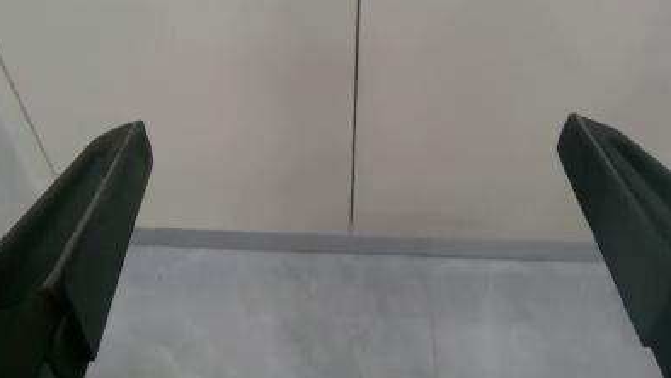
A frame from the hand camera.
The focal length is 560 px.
How far away does the spot at (281, 5) sit from the point where this was shot?
=> 53.2 cm
Which is closer to the camera if you compare the cupboard doors located at (166, 19) and the spot at (532, 358)?
=> The cupboard doors located at (166, 19)
distance from the spot at (281, 5) to the cupboard doors located at (166, 19)?
=> 11.9 cm
Would you say the spot at (99, 113) is behind the spot at (426, 266), depth-wise, from the camera's view? Return a boolean.
=> False
Straight-line distance, the spot at (392, 356) to the spot at (212, 72)?
=> 44.5 cm
